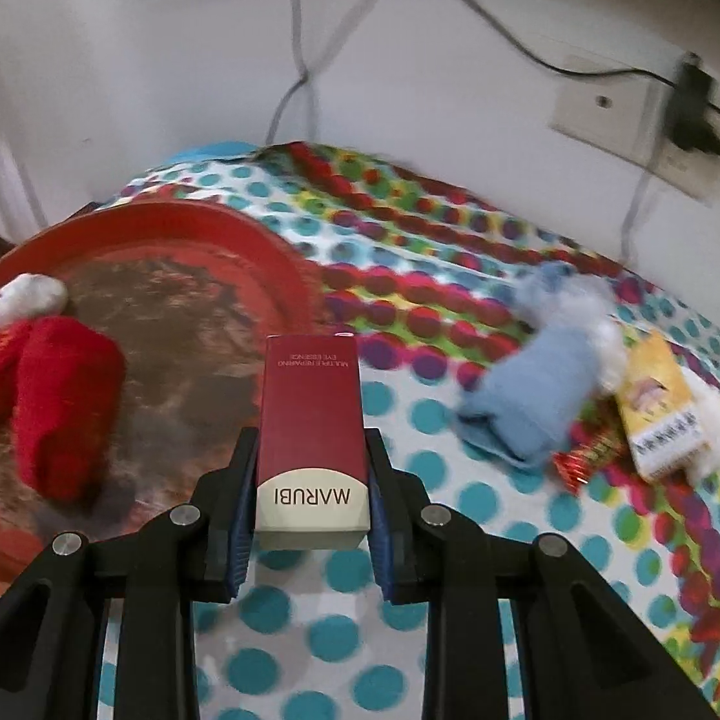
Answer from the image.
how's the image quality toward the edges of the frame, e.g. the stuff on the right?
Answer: a bit soft and blurry
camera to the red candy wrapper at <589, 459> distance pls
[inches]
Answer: 6.9
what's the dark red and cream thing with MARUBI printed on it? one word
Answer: box
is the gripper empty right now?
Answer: No, it's holding a dark red and cream box.
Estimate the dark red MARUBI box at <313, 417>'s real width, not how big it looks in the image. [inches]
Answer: 1.1
